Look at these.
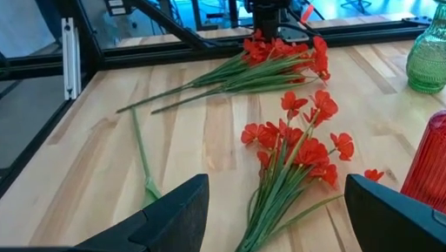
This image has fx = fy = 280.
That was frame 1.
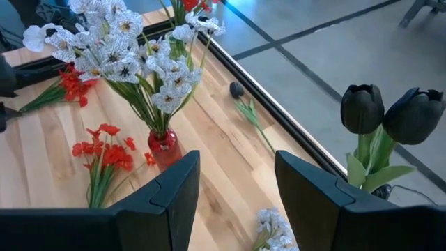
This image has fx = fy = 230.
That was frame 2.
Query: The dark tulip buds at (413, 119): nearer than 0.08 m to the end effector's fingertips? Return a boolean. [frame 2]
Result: false
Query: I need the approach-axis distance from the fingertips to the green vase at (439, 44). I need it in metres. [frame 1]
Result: 0.325 m
